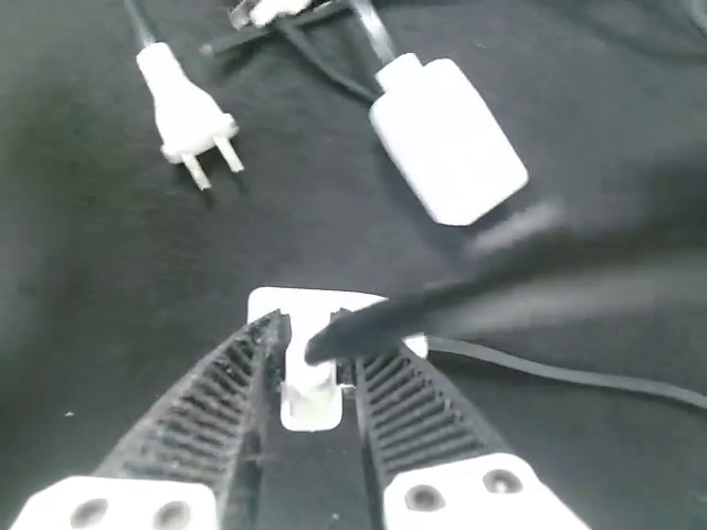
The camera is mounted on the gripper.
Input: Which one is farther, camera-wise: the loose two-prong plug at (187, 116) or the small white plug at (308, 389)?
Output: The loose two-prong plug
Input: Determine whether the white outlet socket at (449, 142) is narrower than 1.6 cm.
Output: Nope
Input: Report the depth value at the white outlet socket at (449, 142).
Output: 16.3 cm
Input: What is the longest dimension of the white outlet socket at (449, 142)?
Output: 5.9 cm
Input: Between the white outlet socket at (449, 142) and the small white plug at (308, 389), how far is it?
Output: 9.2 cm
